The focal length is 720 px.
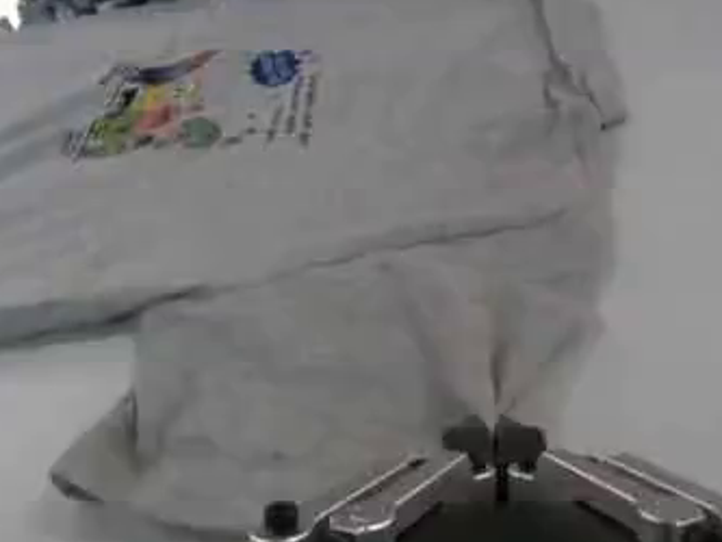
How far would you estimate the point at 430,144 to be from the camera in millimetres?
381

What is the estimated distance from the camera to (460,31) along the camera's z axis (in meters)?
0.495

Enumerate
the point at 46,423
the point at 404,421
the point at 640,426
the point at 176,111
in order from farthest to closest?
the point at 176,111 > the point at 46,423 > the point at 404,421 > the point at 640,426

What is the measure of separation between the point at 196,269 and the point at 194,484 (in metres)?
0.115

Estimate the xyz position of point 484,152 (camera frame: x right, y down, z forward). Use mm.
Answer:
(64, -60, 364)

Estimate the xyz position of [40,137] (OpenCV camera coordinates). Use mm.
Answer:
(-192, -81, 473)

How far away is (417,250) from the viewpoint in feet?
1.016

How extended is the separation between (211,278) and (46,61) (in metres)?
0.349

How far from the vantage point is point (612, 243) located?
0.954ft

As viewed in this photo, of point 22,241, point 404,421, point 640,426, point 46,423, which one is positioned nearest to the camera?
point 640,426

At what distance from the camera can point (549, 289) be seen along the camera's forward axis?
0.275m

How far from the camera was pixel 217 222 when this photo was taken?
1.175 feet

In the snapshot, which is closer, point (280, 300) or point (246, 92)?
point (280, 300)

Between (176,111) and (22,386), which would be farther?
(176,111)

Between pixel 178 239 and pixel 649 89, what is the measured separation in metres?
0.265

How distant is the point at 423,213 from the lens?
1.087ft

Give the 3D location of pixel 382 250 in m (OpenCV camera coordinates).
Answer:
(0.010, -0.009, 0.314)

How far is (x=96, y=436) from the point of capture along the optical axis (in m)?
0.255

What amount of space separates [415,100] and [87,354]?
0.749 feet

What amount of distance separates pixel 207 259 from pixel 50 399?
0.085 metres

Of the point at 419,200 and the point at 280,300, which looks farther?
the point at 419,200

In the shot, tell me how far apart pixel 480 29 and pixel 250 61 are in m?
0.160

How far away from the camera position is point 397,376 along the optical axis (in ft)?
0.834
